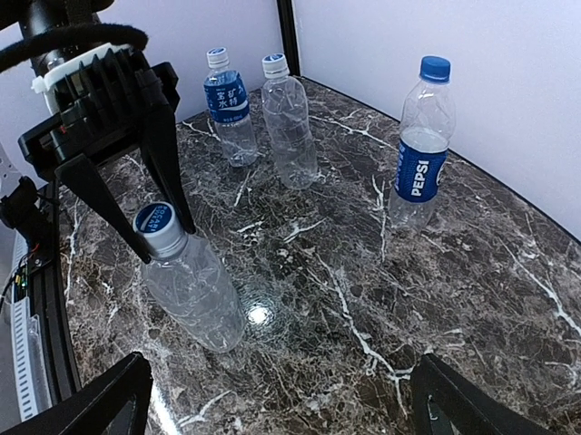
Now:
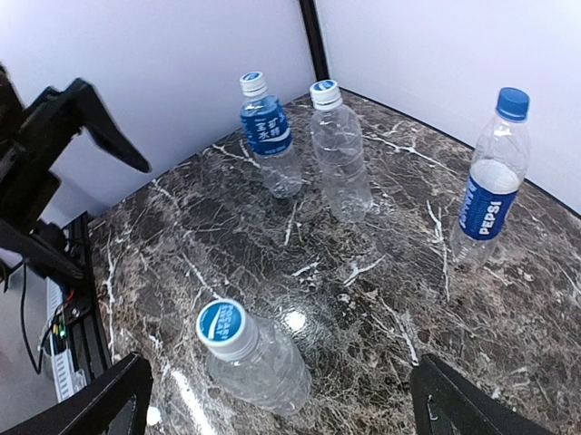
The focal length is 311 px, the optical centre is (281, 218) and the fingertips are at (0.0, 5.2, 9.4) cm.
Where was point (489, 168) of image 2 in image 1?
[416, 128]
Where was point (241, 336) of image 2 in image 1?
[168, 231]
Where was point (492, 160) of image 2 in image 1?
[418, 121]
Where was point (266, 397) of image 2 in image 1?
[188, 309]
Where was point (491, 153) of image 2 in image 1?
[417, 115]
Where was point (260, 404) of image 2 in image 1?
[188, 326]
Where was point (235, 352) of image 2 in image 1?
[162, 249]
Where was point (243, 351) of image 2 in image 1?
[170, 249]
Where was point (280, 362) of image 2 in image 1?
[205, 274]
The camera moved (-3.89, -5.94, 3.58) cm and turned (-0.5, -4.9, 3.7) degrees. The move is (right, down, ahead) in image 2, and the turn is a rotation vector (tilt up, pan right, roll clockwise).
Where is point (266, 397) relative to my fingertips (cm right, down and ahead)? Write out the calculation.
Match in image 1: (188, 309)
Lens distortion: too large to triangulate
Depth ≈ 20.9 cm
Right of the camera ≈ -1.2 cm
Down from the camera ≈ 13.6 cm
Offset = (right, down, depth) − fingertips = (-1.2, 13.6, 20.9) − (0.0, 5.2, 9.4) = (-1.2, 8.4, 11.5) cm
Between the fingers? no
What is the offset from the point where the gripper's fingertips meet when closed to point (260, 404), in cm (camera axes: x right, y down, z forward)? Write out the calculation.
Match in image 1: (188, 326)
Lens distortion: too large to triangulate
Depth ≈ 22.4 cm
Right of the camera ≈ -1.7 cm
Down from the camera ≈ 15.3 cm
Offset = (right, down, depth) − fingertips = (-1.7, 15.3, 22.4) − (0.0, 5.2, 9.4) = (-1.7, 10.1, 13.0) cm
Between the fingers? no
